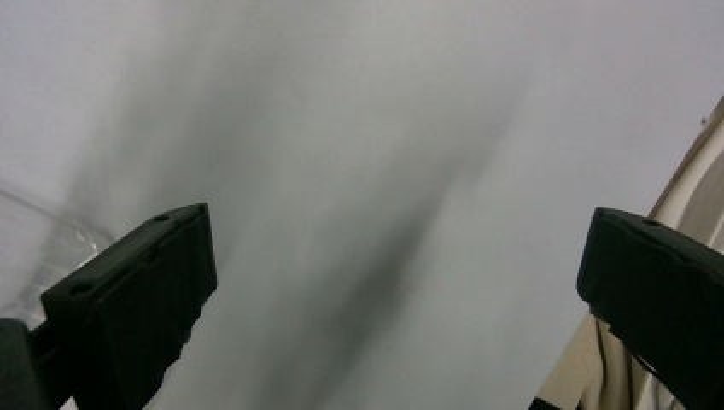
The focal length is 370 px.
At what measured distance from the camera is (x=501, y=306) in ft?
0.532

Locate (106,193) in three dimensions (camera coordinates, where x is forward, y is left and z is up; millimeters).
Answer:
(145, 101, 5)

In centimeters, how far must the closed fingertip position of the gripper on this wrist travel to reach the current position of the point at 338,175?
4.6

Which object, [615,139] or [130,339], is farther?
[615,139]

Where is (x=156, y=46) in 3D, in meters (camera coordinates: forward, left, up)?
(0.140, 0.078, 0.060)

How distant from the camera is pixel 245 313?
0.156m

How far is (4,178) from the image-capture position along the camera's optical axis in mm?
142

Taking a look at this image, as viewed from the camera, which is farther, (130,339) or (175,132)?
(175,132)

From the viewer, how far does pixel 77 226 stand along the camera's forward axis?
0.480 ft

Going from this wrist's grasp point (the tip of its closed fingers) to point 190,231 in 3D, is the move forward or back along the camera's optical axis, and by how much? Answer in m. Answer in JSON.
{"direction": "back", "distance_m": 0.035}

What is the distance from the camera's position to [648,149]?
0.157 meters

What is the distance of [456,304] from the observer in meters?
0.161

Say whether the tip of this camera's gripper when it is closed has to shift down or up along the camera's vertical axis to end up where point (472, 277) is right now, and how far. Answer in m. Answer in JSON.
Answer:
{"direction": "down", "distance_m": 0.024}

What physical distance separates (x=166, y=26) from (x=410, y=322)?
0.153 m

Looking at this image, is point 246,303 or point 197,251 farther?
point 246,303

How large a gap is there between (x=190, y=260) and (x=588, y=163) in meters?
0.156

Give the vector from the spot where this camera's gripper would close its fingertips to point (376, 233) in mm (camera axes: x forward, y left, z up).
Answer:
(41, 4, -4)

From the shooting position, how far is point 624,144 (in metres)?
0.156

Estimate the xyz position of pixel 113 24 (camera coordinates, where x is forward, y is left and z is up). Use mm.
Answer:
(138, 93, 68)

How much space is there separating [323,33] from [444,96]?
5.4 cm

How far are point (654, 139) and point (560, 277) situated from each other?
71mm

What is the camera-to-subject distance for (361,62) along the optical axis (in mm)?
145

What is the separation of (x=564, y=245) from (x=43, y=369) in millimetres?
171

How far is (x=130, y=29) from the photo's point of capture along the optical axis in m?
0.138

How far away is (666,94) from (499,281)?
0.105 meters
